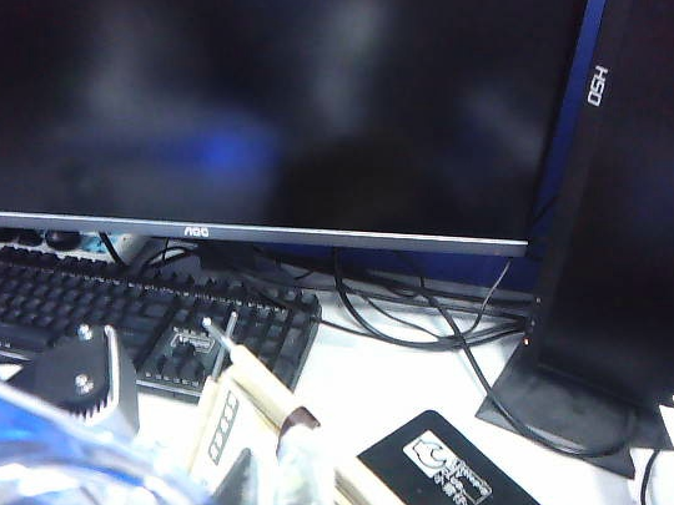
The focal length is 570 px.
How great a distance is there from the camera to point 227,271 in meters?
0.663

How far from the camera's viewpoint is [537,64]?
1.458 ft

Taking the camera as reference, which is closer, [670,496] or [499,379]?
[670,496]

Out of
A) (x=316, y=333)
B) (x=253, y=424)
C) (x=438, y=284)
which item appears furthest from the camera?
(x=438, y=284)

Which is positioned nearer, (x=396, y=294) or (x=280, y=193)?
(x=280, y=193)

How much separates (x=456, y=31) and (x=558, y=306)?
0.254 meters

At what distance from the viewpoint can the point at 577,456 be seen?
1.689 feet

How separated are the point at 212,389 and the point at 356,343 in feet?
0.753

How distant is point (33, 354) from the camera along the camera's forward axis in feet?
1.834

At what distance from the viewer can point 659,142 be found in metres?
0.407

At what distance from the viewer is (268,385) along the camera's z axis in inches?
14.79

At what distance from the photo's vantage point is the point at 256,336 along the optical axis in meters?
0.560

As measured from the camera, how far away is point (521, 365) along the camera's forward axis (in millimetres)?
595

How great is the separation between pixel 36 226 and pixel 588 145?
49.8 cm

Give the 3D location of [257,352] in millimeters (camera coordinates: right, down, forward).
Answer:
(-76, 96, 545)

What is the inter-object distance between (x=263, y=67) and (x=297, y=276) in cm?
30.5

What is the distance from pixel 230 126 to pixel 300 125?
0.198 ft

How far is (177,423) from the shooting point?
1.726 ft

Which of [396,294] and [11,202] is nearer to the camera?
[11,202]

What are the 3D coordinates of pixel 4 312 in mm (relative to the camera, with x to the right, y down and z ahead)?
(-348, 63, 590)

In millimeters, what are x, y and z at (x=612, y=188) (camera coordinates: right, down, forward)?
(208, -48, 437)

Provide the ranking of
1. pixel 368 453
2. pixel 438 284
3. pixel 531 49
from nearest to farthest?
1. pixel 531 49
2. pixel 368 453
3. pixel 438 284

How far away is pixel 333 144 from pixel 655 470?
389mm
